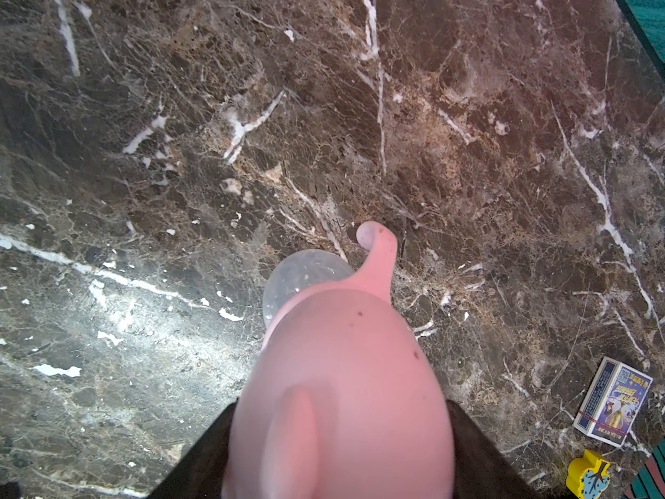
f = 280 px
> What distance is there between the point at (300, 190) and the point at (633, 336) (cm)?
43.5
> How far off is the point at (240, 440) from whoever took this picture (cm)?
7.1
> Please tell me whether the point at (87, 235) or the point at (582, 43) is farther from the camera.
point at (582, 43)
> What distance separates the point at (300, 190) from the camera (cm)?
24.2
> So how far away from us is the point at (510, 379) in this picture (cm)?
30.7
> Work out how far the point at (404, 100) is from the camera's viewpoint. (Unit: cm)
25.1
